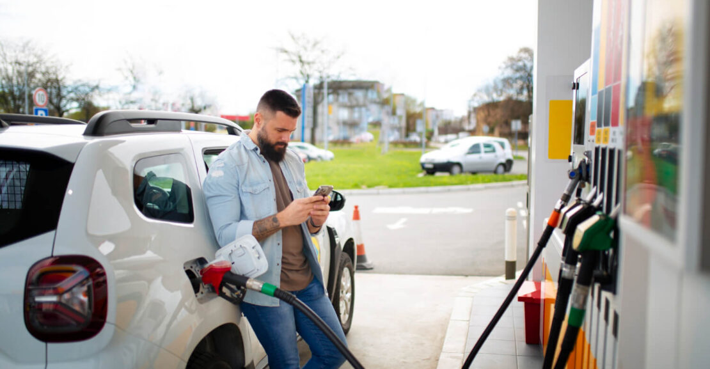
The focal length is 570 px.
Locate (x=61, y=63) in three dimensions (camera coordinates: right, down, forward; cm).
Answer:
(-1648, -679, 3209)

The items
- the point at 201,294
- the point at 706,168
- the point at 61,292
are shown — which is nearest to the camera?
the point at 706,168

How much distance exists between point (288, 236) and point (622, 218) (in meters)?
1.69

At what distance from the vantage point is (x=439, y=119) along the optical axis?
2542 inches

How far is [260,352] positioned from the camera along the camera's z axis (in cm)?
326

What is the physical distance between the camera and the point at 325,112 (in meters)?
42.5

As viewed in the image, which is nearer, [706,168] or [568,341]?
[706,168]

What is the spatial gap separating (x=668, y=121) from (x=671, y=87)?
8 cm

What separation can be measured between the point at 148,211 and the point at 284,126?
2.63ft

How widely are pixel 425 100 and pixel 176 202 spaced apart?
3774 centimetres

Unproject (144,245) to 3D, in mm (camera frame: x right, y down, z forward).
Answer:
(-831, 243, 2260)

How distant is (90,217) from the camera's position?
2.07 m

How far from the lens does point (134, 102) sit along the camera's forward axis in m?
36.6

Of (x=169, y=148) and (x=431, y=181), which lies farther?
(x=431, y=181)

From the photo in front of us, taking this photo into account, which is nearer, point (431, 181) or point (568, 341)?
point (568, 341)

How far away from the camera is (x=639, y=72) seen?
5.36ft

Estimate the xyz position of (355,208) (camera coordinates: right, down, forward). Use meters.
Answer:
(0.00, 0.35, 8.39)

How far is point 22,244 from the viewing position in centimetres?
201

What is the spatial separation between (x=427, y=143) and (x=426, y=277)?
60106 mm

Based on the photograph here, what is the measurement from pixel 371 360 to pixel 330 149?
55.7m

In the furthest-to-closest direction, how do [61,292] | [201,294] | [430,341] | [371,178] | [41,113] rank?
[371,178], [41,113], [430,341], [201,294], [61,292]

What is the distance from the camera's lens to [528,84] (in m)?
45.5

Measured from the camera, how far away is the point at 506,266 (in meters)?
6.65
